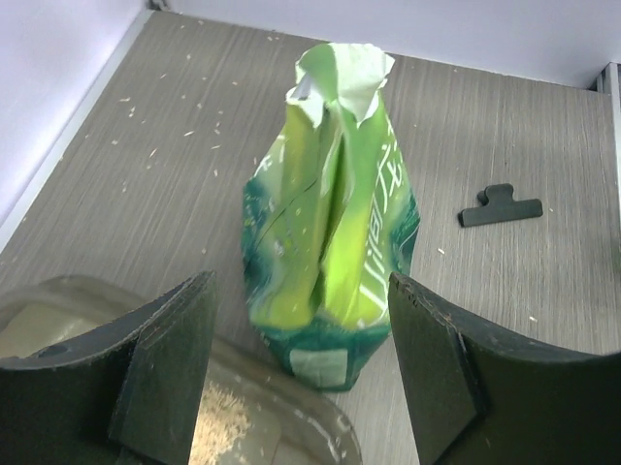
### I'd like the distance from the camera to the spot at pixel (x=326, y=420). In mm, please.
Approximately 296 mm.

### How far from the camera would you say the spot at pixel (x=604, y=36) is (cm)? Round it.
Estimated at 53 cm.

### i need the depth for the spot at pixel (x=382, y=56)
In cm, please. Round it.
Roughly 25 cm from the viewpoint.

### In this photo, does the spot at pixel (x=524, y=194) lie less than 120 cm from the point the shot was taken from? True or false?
true

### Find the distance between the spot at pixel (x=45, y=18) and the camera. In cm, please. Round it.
About 47 cm from the camera.

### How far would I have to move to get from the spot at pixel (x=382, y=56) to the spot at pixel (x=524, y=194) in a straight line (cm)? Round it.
It comes to 32 cm.

